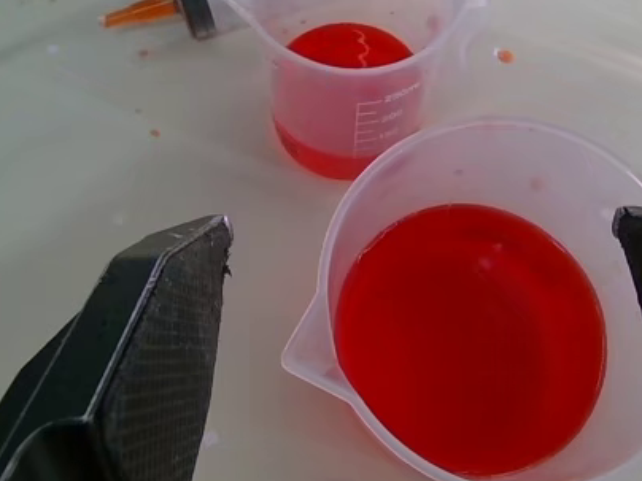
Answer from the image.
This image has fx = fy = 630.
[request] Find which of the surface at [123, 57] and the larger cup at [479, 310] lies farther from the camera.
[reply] the surface at [123, 57]
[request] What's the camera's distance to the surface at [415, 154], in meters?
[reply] about 0.177 m
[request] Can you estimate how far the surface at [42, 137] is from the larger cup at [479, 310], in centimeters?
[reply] about 19.7 cm
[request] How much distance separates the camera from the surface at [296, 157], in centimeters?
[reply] about 27.2 cm
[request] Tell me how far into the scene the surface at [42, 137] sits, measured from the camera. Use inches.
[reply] about 10.9 in
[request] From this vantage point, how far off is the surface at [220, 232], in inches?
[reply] about 3.9 in
